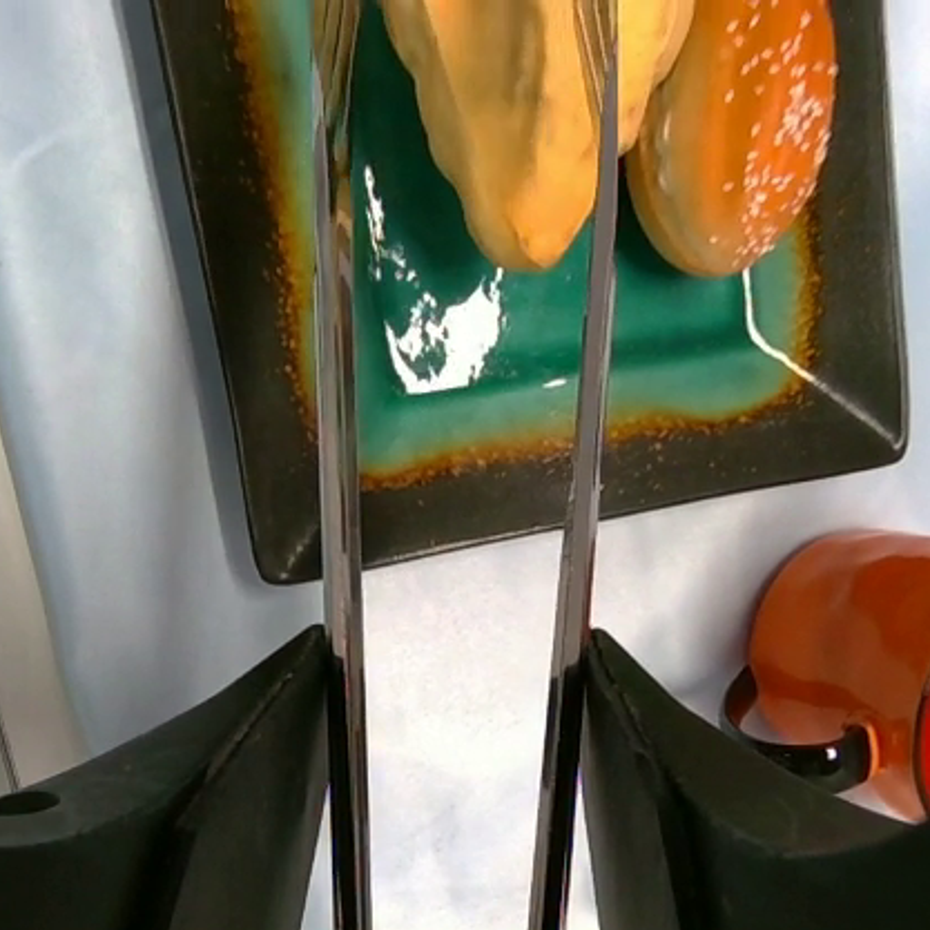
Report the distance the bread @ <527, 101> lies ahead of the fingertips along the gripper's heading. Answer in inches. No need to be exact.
5
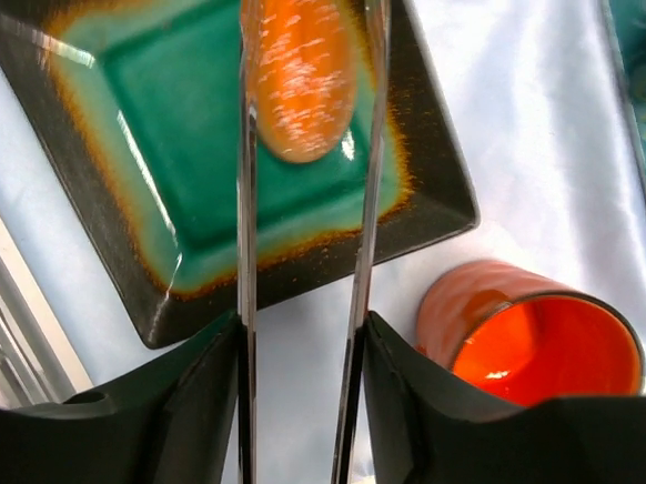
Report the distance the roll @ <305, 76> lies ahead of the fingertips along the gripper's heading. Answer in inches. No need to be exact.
4
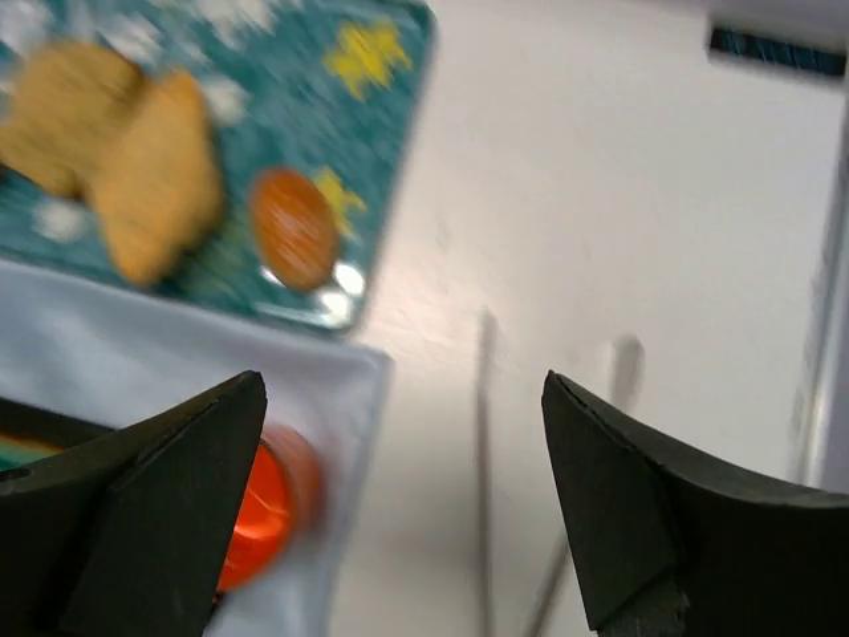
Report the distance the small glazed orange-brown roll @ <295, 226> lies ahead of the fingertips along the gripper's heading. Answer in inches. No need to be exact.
7
